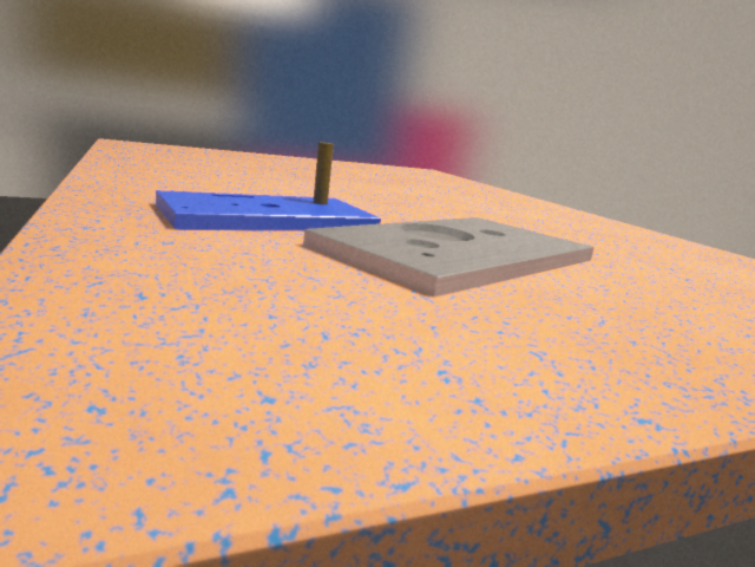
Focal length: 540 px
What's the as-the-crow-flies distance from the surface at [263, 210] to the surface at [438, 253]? About 11.7 cm
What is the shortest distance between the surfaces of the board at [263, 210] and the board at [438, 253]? About 1.5 cm
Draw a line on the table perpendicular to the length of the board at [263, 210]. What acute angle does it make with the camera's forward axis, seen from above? About 29°
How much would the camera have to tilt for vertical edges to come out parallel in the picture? About 17°
